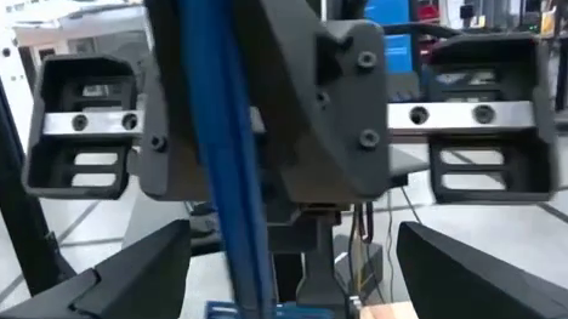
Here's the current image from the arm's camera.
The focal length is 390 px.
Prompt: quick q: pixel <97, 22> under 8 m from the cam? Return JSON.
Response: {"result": true}

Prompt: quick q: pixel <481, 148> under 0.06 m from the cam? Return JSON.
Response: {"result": false}

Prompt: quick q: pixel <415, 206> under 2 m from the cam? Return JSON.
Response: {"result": false}

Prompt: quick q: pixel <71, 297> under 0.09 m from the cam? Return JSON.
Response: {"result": true}

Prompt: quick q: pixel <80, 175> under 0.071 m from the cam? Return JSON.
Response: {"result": false}

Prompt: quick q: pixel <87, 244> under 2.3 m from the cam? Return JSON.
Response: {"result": false}

